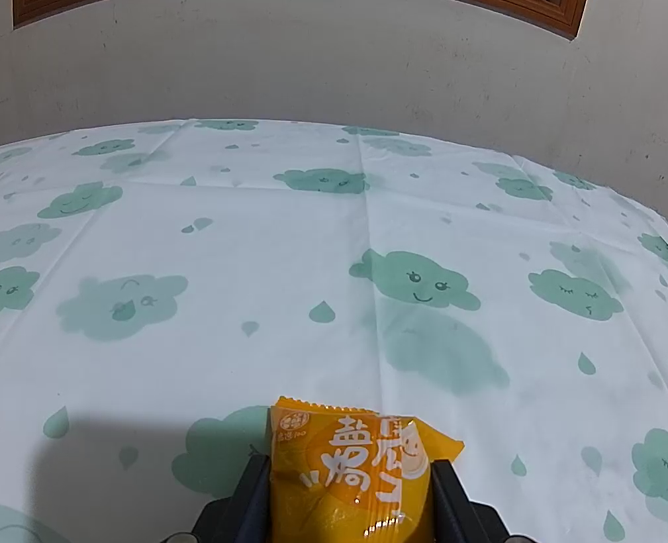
- measured depth of the surface at [213, 443]: 12.5 cm
- nearer item, the surface at [334, 512] vs the surface at [153, 241]: the surface at [334, 512]
- relative depth the surface at [536, 432] wrt the surface at [45, 497]: 4.2 cm
- camera depth of the surface at [290, 318]: 17.6 cm
- the surface at [250, 336] camera range: 16.7 cm
